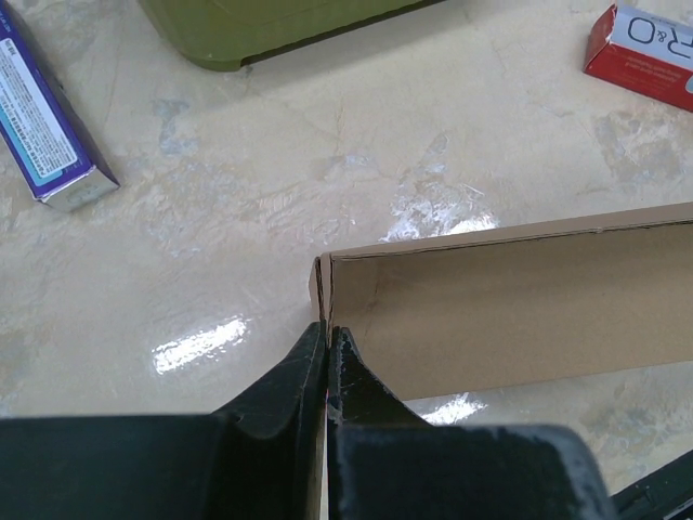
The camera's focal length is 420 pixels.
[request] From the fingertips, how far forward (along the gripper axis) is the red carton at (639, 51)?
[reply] Approximately 30.9 centimetres.
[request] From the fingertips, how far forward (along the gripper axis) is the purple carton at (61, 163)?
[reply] Approximately 18.9 centimetres.
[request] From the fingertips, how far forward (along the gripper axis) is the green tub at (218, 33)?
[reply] Approximately 26.8 centimetres.
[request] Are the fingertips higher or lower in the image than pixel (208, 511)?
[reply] Higher.
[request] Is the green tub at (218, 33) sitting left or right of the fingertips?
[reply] Left.
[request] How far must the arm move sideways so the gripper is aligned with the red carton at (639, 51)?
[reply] Right 26.7 centimetres.
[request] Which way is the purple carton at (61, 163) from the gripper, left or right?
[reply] Left.
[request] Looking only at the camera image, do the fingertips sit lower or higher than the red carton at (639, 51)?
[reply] Lower.
